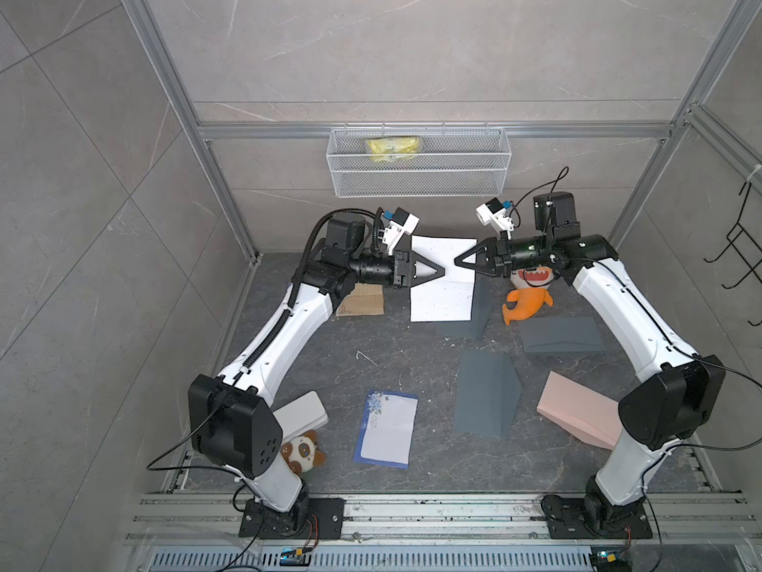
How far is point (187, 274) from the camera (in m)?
0.93
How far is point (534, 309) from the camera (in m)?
1.04
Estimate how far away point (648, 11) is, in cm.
76.4
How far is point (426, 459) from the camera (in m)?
0.83
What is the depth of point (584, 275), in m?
0.56
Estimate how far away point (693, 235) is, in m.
0.92
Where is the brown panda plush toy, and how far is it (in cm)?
(301, 454), 80.0 cm
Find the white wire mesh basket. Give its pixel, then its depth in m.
(389, 161), 0.907 m
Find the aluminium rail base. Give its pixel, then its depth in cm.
(169, 532), 74.8 cm
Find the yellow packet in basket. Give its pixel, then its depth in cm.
(398, 150), 85.5 cm
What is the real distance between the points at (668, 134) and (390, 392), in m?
0.95
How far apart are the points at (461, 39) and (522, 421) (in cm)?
86.4
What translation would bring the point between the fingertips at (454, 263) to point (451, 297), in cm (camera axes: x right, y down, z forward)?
-0.5, 6.4, 0.9
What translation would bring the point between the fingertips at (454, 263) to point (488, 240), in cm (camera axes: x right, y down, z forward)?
5.9, -4.1, -2.7
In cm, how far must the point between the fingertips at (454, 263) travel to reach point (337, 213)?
23.5
